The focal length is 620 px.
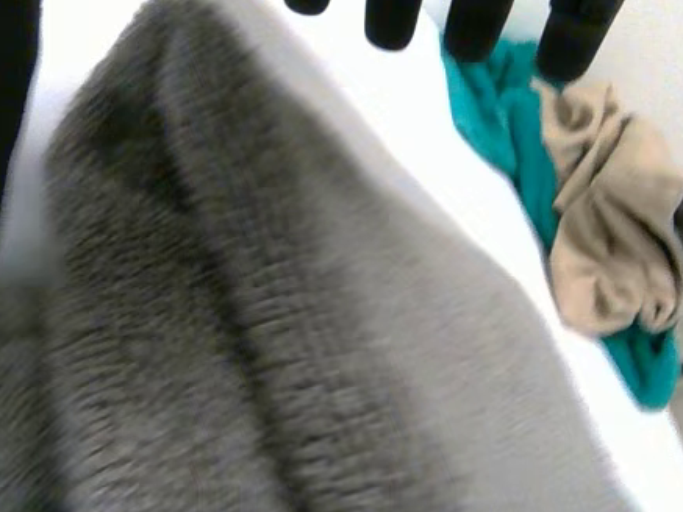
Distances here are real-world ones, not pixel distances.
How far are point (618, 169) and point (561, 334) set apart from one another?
0.128 m

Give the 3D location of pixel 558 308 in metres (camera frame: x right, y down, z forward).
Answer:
(0.161, 0.039, 0.475)

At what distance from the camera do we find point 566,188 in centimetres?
53.3

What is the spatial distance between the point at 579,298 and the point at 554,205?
0.094 m

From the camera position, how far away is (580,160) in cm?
54.2

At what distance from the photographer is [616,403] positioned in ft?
1.647

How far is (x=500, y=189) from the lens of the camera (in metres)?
0.532

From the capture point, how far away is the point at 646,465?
494 millimetres

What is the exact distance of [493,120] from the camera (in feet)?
1.751

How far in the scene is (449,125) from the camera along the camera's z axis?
514mm

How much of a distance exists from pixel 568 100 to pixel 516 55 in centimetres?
6.0

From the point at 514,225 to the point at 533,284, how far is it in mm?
61

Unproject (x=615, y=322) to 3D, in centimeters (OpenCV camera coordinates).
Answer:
(21.1, 5.2, 49.7)

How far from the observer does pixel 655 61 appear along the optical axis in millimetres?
712

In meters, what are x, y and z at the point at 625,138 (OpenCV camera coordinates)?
(0.223, -0.093, 0.506)

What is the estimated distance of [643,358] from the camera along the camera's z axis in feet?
1.753
